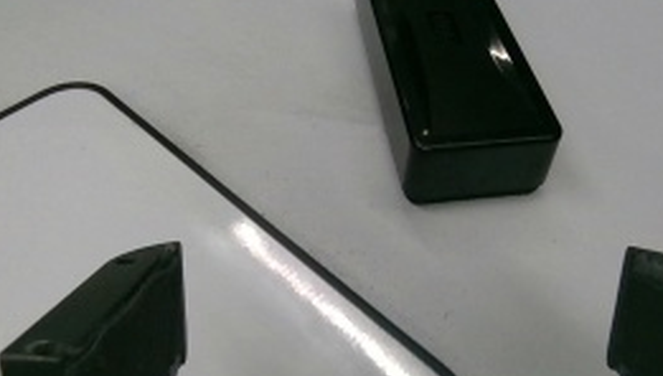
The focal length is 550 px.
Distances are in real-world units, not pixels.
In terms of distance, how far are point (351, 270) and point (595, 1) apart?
0.193 meters

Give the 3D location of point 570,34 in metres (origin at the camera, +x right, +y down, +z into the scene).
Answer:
(0.108, -0.069, 0.253)

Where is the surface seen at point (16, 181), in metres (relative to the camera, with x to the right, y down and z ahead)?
(-0.111, -0.002, 0.197)

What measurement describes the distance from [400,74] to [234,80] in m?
0.077

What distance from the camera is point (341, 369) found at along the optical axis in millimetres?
148

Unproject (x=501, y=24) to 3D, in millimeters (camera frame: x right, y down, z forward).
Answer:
(63, -61, 209)

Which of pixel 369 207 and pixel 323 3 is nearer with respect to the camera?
pixel 369 207

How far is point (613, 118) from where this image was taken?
21.7 cm

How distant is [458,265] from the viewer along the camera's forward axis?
6.85 inches

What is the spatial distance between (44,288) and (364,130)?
0.402 feet

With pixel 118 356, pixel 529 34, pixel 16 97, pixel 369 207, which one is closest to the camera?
pixel 118 356

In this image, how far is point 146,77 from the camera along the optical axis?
0.239m

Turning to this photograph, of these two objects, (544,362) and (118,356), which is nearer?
(118,356)

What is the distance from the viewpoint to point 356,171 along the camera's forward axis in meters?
0.201

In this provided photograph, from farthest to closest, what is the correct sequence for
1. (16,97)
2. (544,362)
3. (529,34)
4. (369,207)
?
(529,34) > (16,97) > (369,207) > (544,362)

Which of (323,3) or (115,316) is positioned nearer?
(115,316)

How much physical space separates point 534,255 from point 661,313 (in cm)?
9.6

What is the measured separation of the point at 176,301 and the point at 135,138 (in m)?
0.135

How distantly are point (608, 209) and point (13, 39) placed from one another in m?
0.262

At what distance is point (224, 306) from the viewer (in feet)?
0.532

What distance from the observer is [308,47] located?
25.0 cm

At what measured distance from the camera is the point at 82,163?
0.202 m

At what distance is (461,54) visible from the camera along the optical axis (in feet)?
0.654
